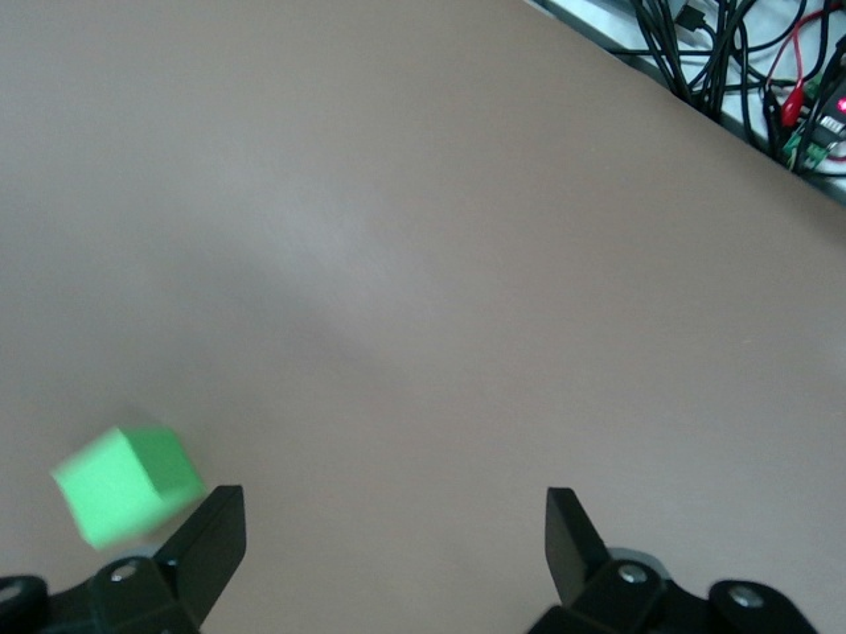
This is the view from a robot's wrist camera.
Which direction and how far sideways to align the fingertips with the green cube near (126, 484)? 21.1 cm left
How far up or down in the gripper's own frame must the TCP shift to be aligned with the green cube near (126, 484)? 7.4 cm down
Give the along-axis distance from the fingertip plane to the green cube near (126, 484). 20.2 cm
